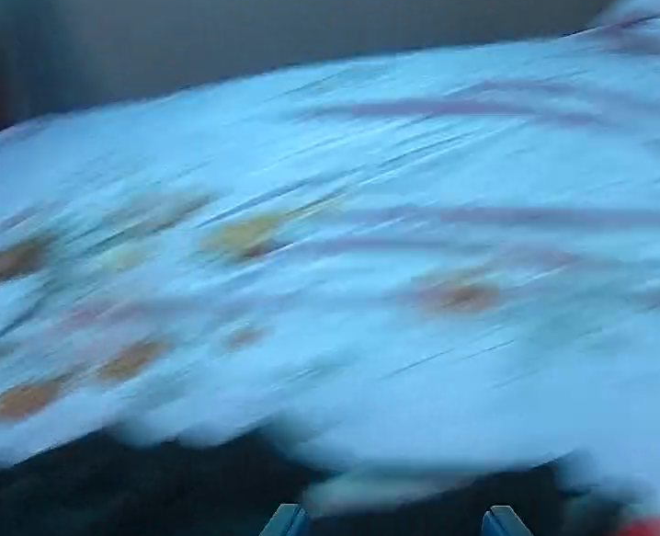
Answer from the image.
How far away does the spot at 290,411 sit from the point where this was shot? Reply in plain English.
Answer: From where the picture was taken, the spot at 290,411 is about 0.325 m away.
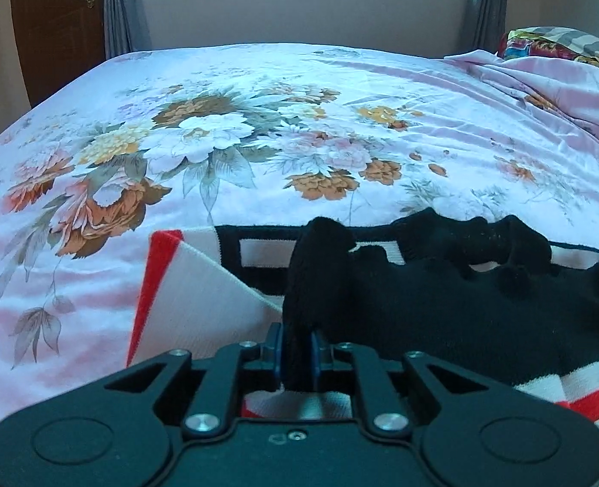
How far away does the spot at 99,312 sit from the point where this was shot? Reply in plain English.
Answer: From where the picture was taken, the spot at 99,312 is about 0.180 m away.
